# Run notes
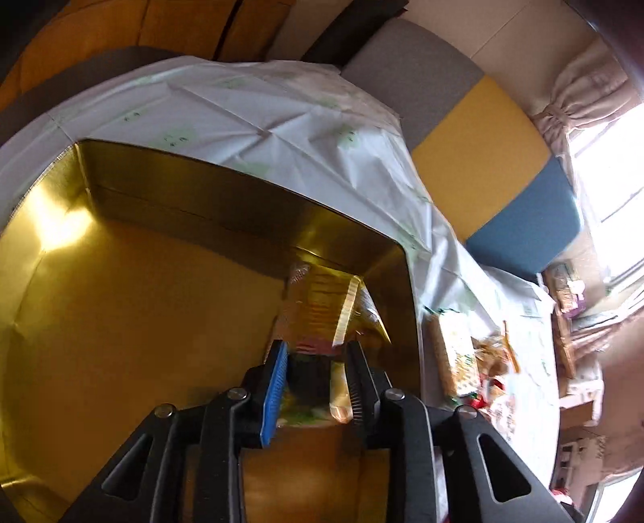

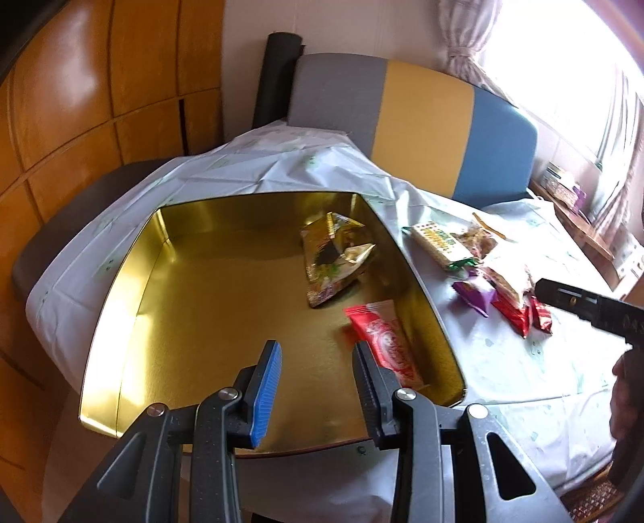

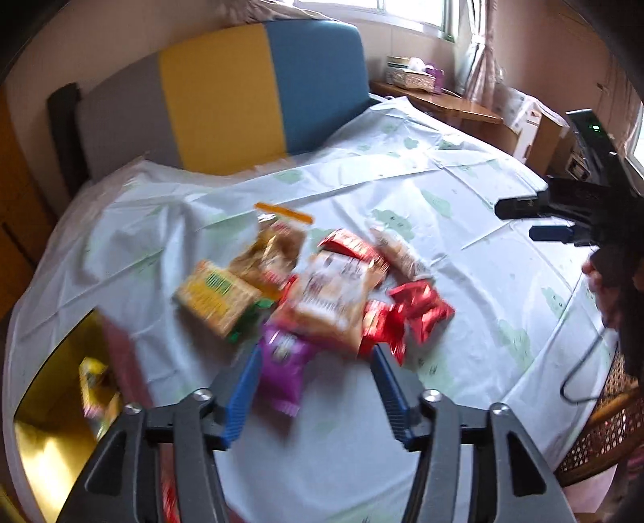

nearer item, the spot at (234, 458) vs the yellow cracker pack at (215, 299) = spot at (234, 458)
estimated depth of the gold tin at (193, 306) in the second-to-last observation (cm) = 22.6
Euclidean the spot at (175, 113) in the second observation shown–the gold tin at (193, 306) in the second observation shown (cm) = 107.4
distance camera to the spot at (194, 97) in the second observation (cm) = 83.8
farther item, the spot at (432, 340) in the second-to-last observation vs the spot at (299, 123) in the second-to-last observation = spot at (299, 123) in the second-to-last observation
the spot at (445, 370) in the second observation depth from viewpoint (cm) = 15.6
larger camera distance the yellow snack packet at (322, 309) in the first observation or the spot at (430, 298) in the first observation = spot at (430, 298) in the first observation
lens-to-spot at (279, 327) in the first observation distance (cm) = 14.3
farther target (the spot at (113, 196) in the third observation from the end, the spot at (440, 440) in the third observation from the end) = spot at (113, 196) in the third observation from the end
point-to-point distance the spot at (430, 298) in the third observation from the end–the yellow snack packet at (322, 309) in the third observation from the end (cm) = 15.7
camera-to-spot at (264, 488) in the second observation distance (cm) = 12.5
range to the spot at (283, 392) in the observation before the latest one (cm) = 17.8
